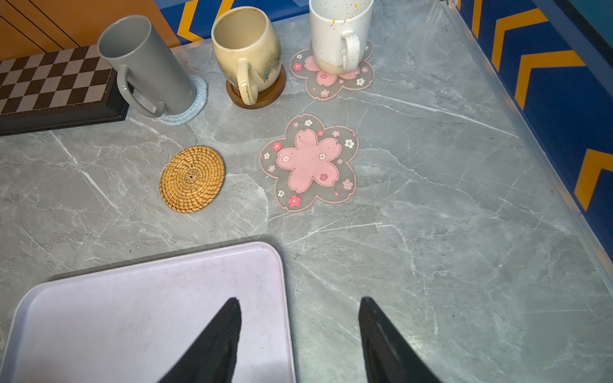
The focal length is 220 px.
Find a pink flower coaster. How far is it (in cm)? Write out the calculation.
Pixel: (307, 158)
Edge pixels: (263, 171), (357, 151)
Span in the image = sqrt((357 - 263)**2 + (171 - 151)**2) = 96 px
True span ~ 14.5 cm
Distance from the camera = focal length * true span / span in the image = 220 * 14.5 / 96 = 33.2 cm
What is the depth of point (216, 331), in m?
0.07
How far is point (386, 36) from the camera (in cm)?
39.6
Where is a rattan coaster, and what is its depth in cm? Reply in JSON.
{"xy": [194, 172], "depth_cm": 34.5}
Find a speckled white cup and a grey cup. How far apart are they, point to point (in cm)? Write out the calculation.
Speckled white cup: at (330, 55), depth ~ 33.2 cm
Grey cup: at (137, 67), depth ~ 29.8 cm
Gap in the image plane ~ 27.6 cm
Depth gap = 33.2 - 29.8 = 3.4 cm
Distance = sqrt(gap in the image plane**2 + depth gap**2) = sqrt(27.6**2 + 3.4**2) = 27.8 cm
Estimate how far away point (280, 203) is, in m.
0.32
